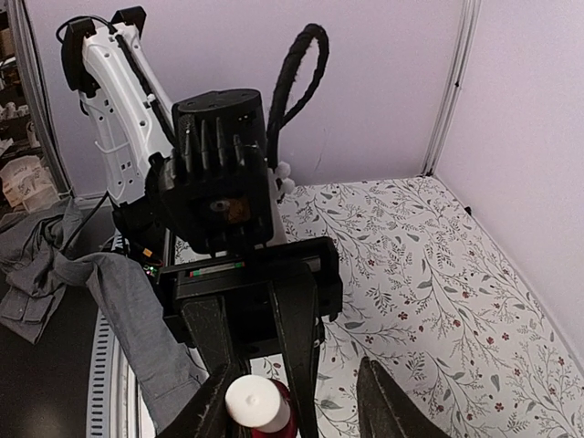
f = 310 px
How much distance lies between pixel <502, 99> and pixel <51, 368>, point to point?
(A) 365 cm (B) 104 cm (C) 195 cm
B
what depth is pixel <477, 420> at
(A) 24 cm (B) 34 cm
B
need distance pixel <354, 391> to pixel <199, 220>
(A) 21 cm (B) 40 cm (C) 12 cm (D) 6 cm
B
